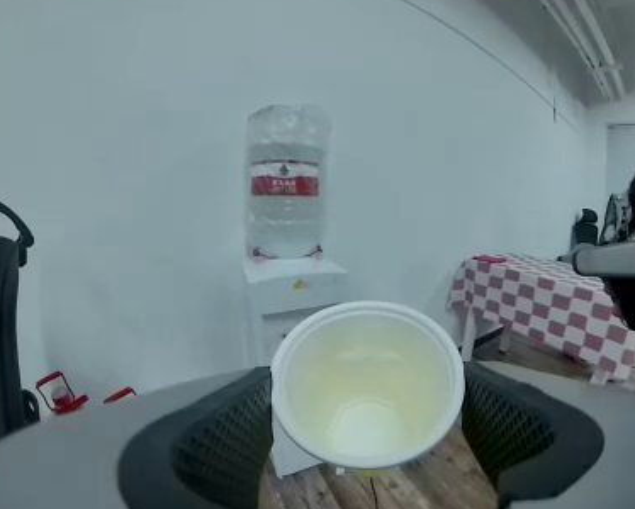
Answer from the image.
How far is the spot at pixel (506, 268) from me, looking through this camera?
about 1029mm
How far is the spot at pixel (404, 335) from me, looking through this camera?
about 89mm
How far is the spot at pixel (584, 343) from me, looking through this camera?
about 661mm
How far is the spot at pixel (235, 335) from me, looking through this camera?
about 936mm
How far is the spot at pixel (301, 306) from me, looking through this camera?
about 706mm
How far is the spot at pixel (544, 143) from me, looking through this camera?
about 1540mm
the depth at the spot at pixel (411, 67)?
about 968mm
what is distance between the spot at pixel (411, 67) and the spot at pixel (301, 306)
about 1149mm
